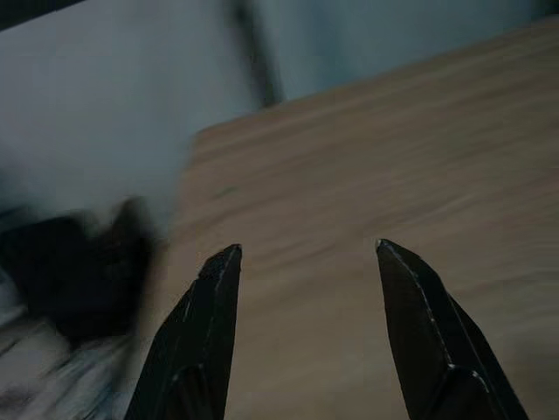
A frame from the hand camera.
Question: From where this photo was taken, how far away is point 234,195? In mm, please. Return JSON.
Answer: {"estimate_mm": 464}

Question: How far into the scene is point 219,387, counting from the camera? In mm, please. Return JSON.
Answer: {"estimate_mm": 78}

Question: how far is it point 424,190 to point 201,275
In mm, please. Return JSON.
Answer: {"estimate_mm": 320}

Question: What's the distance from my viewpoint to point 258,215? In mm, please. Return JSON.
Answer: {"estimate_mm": 411}

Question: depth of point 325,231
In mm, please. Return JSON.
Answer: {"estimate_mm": 354}

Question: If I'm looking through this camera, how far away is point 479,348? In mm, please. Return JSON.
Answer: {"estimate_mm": 68}

